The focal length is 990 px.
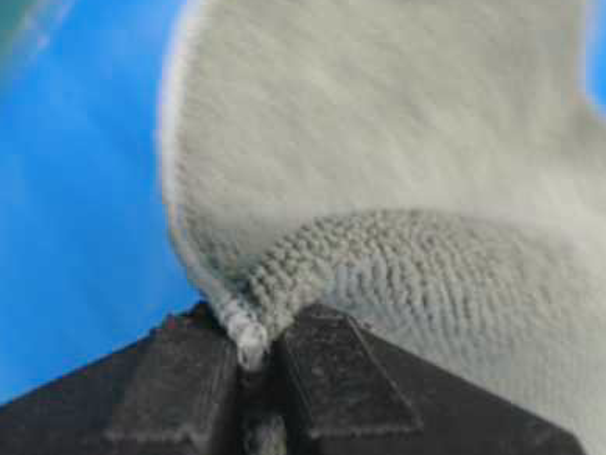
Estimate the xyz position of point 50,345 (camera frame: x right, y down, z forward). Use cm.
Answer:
(-11.7, 5.4, 45.2)

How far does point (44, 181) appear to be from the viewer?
498 millimetres

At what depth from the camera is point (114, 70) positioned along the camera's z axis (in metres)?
0.538

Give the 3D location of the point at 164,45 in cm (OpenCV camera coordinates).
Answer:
(-7.7, -10.0, 54.9)

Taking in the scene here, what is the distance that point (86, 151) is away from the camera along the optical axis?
1.670 ft

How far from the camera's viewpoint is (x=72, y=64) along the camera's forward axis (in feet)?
1.768

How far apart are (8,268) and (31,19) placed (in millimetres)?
160

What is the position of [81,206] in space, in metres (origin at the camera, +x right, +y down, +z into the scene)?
(-0.110, -0.011, 0.491)

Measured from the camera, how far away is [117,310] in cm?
46.2

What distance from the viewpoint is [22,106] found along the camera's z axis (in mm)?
522

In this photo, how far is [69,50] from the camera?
54.4 centimetres

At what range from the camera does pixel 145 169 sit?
505 mm

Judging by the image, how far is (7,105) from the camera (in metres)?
0.522
